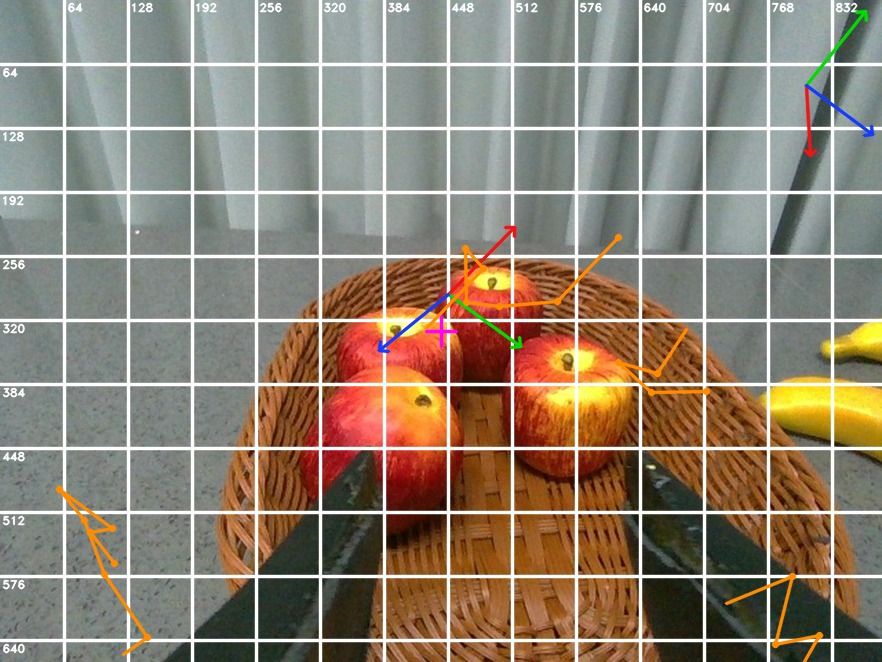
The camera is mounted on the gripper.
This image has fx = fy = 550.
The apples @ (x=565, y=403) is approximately 64 mm in width.
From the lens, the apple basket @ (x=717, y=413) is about 281 mm away.
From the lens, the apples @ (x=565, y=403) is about 270 mm away.
